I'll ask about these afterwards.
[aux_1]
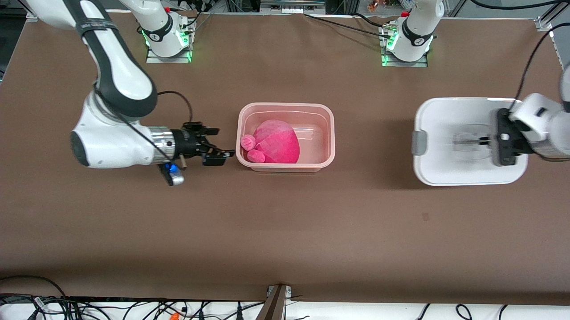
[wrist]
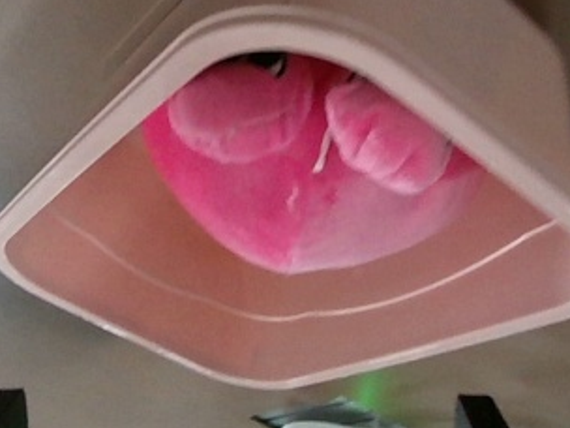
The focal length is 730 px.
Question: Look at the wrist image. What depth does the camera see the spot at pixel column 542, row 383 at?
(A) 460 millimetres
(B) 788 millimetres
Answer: B

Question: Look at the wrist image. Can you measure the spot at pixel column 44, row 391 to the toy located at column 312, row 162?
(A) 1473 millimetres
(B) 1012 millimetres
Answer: B

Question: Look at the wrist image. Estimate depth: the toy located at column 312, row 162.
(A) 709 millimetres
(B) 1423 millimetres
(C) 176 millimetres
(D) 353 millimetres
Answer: D

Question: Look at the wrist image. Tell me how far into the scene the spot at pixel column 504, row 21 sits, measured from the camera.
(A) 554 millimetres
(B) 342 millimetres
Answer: B

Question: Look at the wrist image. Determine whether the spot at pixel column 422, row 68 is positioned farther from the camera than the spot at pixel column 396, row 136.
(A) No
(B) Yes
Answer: A

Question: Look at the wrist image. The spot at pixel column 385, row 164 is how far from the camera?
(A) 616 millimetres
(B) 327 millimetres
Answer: B

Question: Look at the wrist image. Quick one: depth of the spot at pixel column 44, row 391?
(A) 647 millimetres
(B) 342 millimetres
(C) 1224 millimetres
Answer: C

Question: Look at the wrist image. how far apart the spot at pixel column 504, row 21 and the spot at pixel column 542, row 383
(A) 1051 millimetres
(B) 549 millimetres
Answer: B

